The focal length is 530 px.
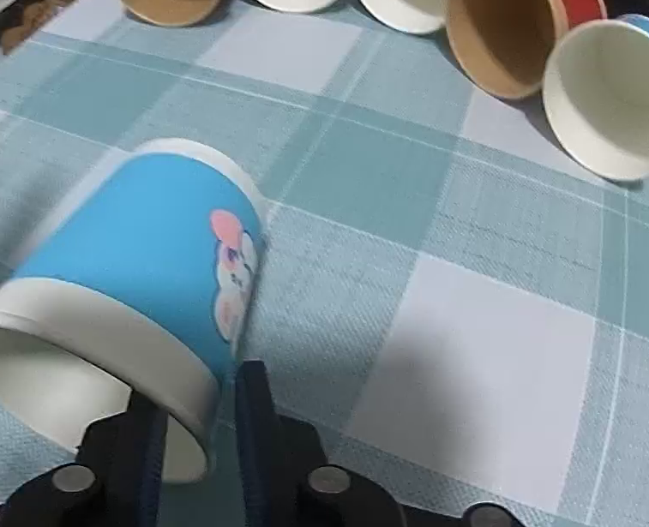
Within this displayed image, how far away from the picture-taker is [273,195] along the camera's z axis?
0.206 m

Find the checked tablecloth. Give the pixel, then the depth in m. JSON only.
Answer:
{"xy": [489, 313], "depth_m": 0.180}

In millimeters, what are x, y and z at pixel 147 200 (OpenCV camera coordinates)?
(-44, -16, 126)

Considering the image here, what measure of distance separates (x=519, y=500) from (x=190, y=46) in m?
0.264

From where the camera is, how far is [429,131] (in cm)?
23.4

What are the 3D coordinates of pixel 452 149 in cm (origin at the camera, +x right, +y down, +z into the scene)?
(5.8, -4.9, 22.8)

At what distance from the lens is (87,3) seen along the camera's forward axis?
297 mm

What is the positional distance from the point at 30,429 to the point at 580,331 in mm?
190

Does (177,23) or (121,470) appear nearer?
(121,470)

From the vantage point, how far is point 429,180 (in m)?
0.216

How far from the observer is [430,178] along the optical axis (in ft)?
0.710

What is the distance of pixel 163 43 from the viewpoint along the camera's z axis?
0.880ft

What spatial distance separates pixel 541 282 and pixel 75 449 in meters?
0.170

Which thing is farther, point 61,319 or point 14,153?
point 14,153

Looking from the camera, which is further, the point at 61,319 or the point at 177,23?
the point at 177,23

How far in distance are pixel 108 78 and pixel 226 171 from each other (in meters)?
0.150

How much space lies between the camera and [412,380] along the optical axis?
0.165m

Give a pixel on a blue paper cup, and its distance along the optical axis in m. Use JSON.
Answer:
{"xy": [142, 283], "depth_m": 0.108}

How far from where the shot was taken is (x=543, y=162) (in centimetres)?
22.6
